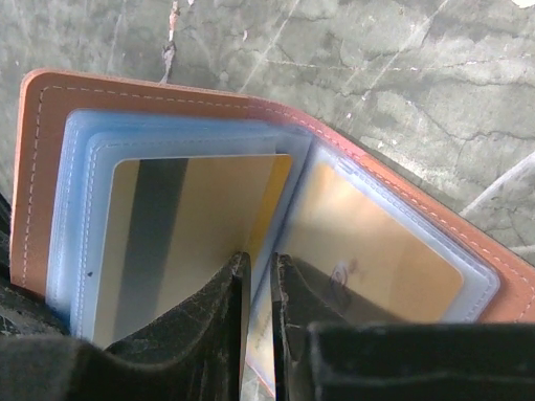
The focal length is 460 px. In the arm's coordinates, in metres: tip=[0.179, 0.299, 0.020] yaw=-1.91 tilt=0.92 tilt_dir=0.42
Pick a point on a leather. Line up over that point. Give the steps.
Leather: pixel (59, 93)
Spot straight below the gripper: (287, 253)
Error right in the picture ≈ -0.006 m
Error up in the picture ≈ 0.055 m
Picture right, in the arm's axes = (cos(yaw), sin(yaw)) = (cos(-1.91), sin(-1.91)) = (-0.333, -0.943)
Picture up, in the arm's axes = (-sin(yaw), cos(yaw)) = (0.943, -0.333)
Move = error right × picture right + error up × picture up = -0.006 × (-0.333, -0.943) + 0.055 × (0.943, -0.333) = (0.054, -0.013) m
Target = tip + move = (0.179, 0.299) + (0.054, -0.013) = (0.233, 0.286) m
Length of the move = √(0.054² + (-0.013)²) = 0.056 m
Lined up already (within 0.02 m)? 0.056 ≥ 0.02, so no
